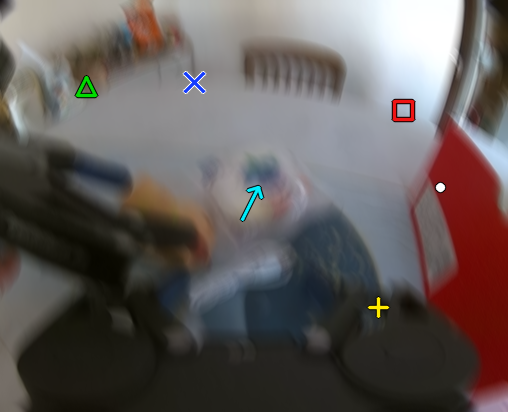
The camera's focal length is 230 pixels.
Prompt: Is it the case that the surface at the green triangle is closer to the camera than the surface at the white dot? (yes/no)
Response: No

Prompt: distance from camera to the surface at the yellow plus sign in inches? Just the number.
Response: 3.2

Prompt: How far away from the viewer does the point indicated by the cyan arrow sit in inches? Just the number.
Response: 6.9

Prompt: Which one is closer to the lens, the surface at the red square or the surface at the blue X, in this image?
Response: surface at the blue X

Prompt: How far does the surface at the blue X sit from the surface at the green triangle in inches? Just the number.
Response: 17.0

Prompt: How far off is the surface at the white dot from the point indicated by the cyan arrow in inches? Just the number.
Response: 6.5

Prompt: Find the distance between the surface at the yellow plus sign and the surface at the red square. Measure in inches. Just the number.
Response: 49.2

